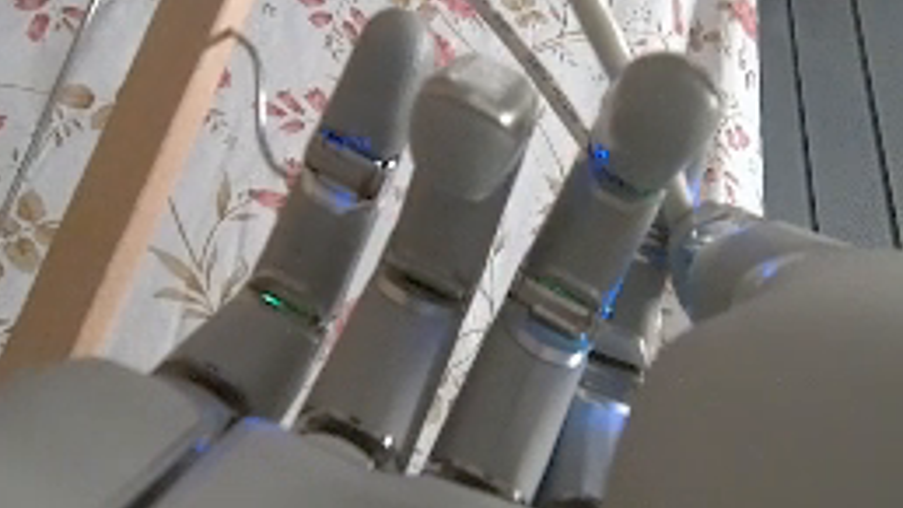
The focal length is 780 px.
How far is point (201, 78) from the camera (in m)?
0.260
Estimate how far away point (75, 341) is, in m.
0.243
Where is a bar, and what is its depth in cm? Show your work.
Location: (187, 64)
Endpoints: (122, 90), (201, 126)
Size in the image = sqrt((201 - 122)^2 + (126 - 90)^2) = 87 px
Actual size: about 2.9 cm
Depth = focal length * actual size / size in the image = 780 * 2.9 / 87 = 26.0 cm
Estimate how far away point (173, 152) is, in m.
0.257
